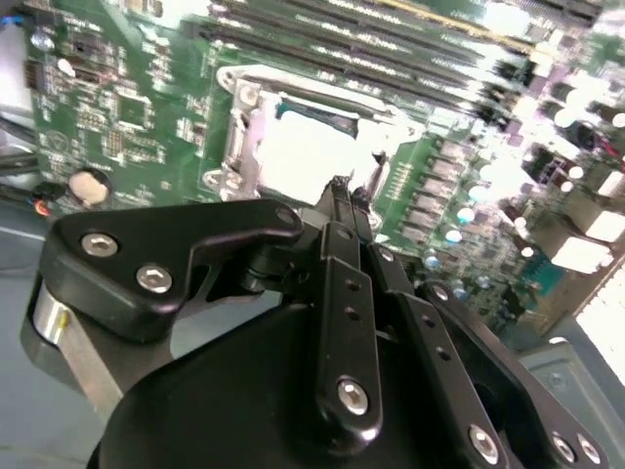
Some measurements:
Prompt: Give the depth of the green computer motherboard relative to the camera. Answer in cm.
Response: 19.4

